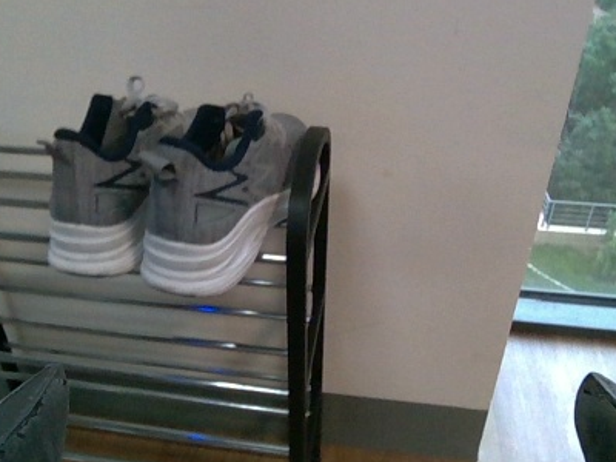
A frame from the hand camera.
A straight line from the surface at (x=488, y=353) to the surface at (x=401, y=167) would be 24.2cm long.
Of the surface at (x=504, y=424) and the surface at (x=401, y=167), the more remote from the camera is the surface at (x=504, y=424).
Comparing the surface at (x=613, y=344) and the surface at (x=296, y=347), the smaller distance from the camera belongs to the surface at (x=296, y=347).
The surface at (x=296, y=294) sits 45.2cm from the camera.
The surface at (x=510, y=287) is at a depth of 63.5cm.
